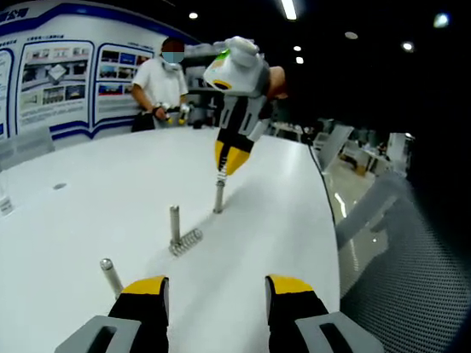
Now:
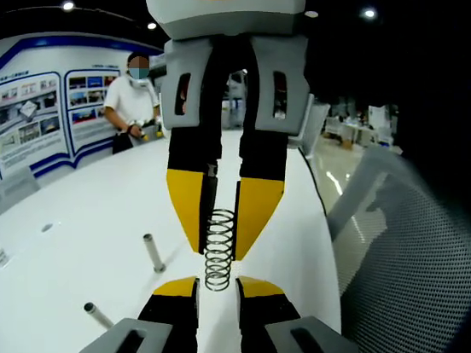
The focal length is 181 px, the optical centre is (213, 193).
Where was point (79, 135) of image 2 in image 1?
[102, 108]
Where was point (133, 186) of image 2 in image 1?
[154, 164]
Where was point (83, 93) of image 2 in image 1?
[113, 67]
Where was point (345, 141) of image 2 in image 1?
[360, 166]
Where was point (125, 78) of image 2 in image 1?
[157, 61]
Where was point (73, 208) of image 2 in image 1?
[90, 173]
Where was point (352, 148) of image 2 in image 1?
[365, 175]
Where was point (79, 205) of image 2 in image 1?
[97, 171]
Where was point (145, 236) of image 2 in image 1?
[171, 208]
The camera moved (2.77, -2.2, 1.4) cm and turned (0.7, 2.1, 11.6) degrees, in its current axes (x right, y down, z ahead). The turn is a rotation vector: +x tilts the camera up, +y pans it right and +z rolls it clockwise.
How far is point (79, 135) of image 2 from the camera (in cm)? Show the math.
In image 1: (102, 108)
Lens distortion: too large to triangulate
Depth by eye: about 171.3 cm
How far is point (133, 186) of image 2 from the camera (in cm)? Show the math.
In image 1: (154, 164)
Lens distortion: too large to triangulate
Depth by eye: about 51.5 cm
